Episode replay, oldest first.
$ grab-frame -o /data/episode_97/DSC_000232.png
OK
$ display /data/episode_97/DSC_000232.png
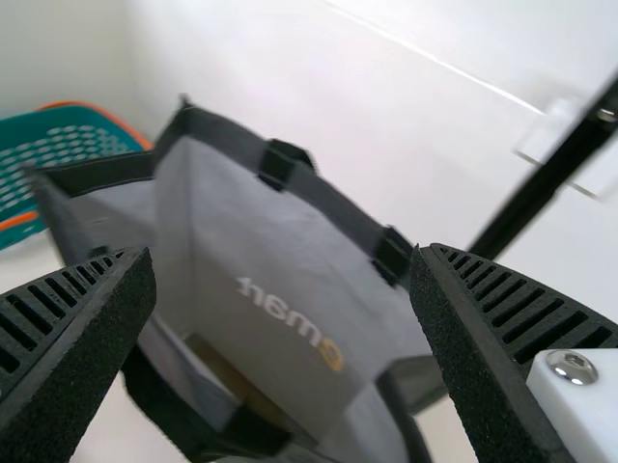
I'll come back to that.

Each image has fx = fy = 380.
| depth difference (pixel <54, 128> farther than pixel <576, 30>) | 17 inches |
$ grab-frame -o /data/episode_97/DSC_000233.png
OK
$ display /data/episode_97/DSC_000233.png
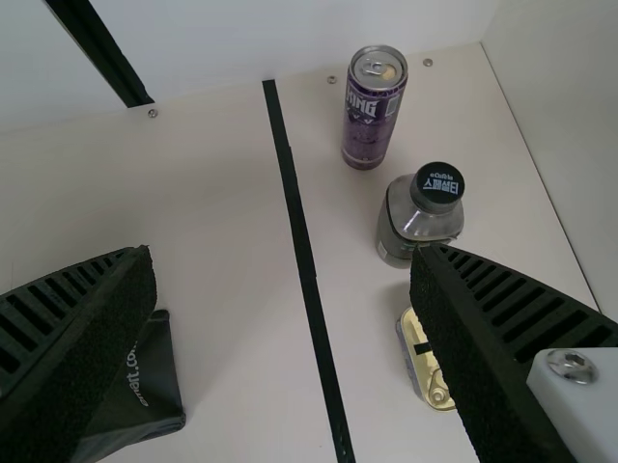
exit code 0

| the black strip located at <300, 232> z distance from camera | 18 inches |
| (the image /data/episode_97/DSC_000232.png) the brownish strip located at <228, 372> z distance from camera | 22 inches |
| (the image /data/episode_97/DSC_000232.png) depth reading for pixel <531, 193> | 18 inches |
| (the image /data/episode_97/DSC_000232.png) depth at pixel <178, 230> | 15 inches |
